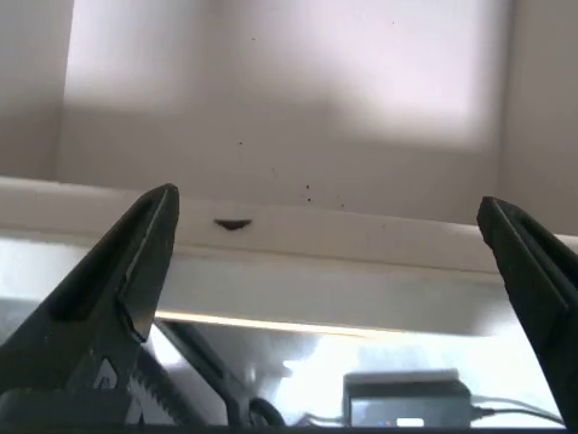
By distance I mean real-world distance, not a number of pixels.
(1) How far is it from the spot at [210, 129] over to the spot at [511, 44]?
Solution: Straight line: 0.23 m.
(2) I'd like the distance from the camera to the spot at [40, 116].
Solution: Somewhere near 0.26 m.
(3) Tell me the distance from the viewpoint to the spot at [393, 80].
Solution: 0.29 m, roughly.
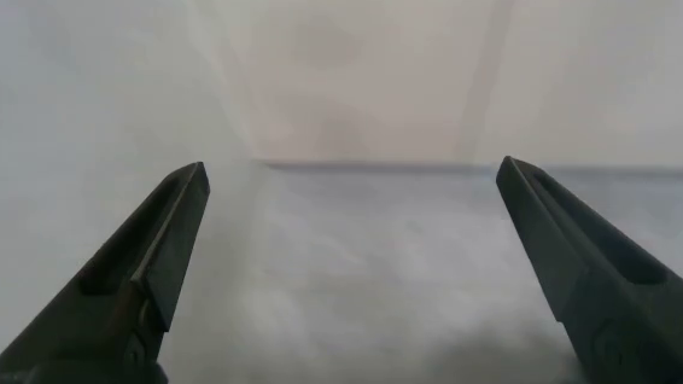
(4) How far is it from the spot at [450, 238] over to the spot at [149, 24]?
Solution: Straight line: 0.68 m.
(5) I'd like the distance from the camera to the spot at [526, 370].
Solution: Somewhere near 0.74 m.
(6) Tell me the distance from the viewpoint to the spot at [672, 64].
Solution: 0.58 m, roughly.
